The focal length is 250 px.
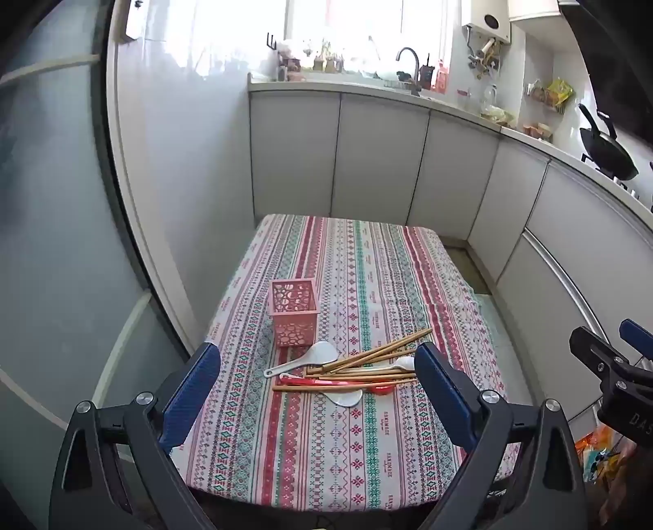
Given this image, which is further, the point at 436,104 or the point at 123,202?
the point at 436,104

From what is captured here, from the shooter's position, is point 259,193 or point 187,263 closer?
point 187,263

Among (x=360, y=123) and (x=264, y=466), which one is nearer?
(x=264, y=466)

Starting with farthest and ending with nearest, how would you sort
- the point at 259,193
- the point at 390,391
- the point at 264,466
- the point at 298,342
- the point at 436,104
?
the point at 259,193 > the point at 436,104 > the point at 298,342 > the point at 390,391 > the point at 264,466

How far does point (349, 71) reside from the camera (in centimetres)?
119.6

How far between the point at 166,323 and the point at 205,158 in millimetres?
527

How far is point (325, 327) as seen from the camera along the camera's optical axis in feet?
1.554

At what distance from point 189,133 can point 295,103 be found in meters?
0.568

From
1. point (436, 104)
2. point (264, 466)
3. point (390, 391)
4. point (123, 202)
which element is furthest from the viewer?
point (436, 104)

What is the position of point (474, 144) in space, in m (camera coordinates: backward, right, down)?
(-0.914, 0.750, -0.634)

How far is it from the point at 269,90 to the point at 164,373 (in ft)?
3.600

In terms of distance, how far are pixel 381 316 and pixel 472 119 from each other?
1.042 metres

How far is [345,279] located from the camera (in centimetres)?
59.1

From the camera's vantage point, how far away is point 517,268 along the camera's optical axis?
2.696 feet

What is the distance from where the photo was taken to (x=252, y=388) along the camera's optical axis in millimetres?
367

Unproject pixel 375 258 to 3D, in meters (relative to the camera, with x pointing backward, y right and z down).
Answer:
(-0.666, 0.152, -0.046)

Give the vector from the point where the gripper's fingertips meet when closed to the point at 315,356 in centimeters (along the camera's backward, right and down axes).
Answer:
(-28.8, -0.6, 10.5)

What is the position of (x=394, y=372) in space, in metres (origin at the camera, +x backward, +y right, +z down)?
(-0.405, 0.133, 0.170)

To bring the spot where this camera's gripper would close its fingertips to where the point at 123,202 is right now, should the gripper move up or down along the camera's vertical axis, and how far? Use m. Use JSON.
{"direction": "up", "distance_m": 0.130}

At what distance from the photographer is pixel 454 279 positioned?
0.618 m

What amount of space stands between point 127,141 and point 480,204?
1454 mm

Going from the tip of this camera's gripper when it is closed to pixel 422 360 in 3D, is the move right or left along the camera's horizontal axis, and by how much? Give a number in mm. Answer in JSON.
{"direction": "right", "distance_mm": 47}

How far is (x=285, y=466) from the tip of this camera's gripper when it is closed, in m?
0.279

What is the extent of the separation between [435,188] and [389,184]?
240 mm

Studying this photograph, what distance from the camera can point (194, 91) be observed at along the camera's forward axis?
1.579 feet

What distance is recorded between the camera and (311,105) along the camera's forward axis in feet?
2.948

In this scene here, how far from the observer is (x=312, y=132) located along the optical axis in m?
0.983
